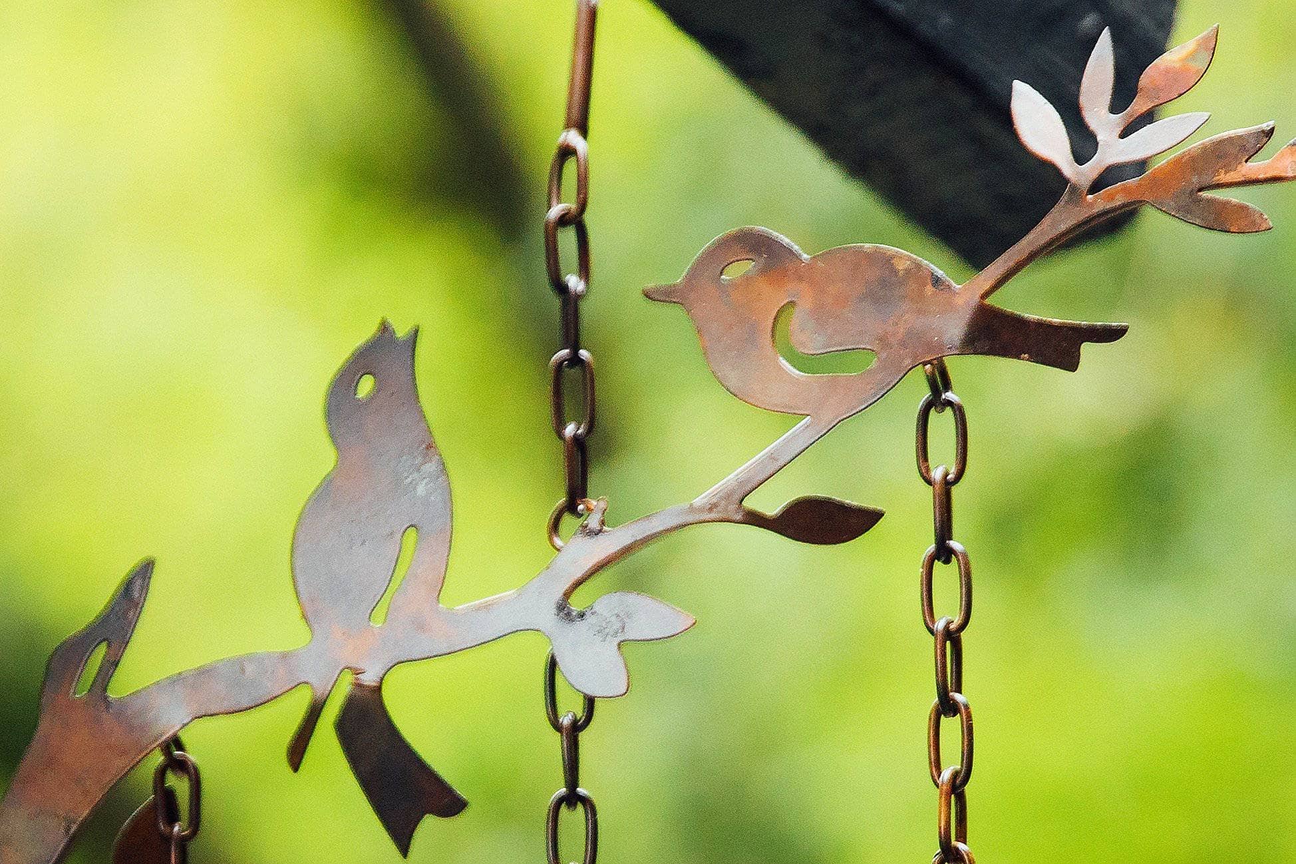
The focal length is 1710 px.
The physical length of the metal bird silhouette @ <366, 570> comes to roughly 0.104 m.
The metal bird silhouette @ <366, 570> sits 0.334 m from the camera.
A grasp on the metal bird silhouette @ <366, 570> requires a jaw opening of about 0.029 m.
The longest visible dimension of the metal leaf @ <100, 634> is 0.034 m.
